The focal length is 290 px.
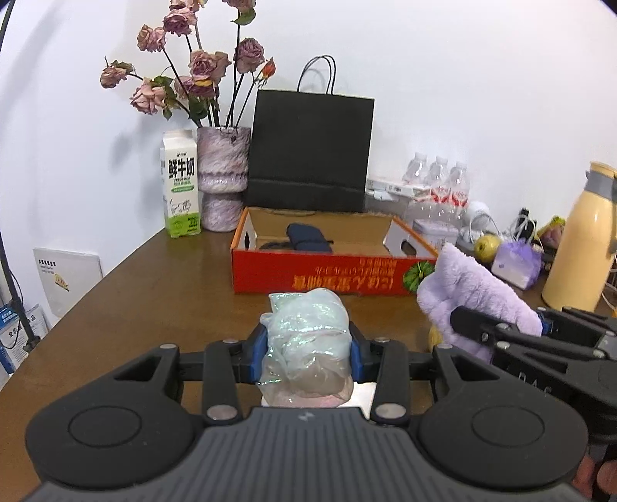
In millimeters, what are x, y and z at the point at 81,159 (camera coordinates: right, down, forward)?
(-722, -312, 667)

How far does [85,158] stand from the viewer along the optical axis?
0.668 meters

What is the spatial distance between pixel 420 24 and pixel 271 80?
43.3cm

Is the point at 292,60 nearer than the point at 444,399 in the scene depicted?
No

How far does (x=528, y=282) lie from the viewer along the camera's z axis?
0.492 meters

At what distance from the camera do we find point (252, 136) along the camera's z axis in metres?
0.568

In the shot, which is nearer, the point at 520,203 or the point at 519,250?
the point at 519,250

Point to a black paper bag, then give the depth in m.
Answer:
(312,150), 0.579 m

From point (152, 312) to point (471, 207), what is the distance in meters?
0.762

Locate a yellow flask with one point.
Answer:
(578, 239)

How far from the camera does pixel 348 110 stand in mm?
539

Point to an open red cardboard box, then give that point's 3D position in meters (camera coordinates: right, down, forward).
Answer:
(327, 266), at (0.029, 0.013, 0.407)

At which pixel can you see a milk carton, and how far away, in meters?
(181, 185), 0.560 meters

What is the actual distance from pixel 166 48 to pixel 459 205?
0.896 metres

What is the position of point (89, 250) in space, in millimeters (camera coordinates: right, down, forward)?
(-763, -23, 794)

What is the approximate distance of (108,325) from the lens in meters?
0.306

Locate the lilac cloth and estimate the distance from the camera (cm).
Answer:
[474,297], 16.8 cm

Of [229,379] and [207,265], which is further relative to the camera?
[207,265]

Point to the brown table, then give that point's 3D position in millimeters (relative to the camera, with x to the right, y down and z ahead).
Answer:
(154,293), at (-232, 55, 390)

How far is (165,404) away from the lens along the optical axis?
5.7 cm

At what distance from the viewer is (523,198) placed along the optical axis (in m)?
0.710

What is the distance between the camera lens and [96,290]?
371 mm

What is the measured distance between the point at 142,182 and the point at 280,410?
83.7 centimetres
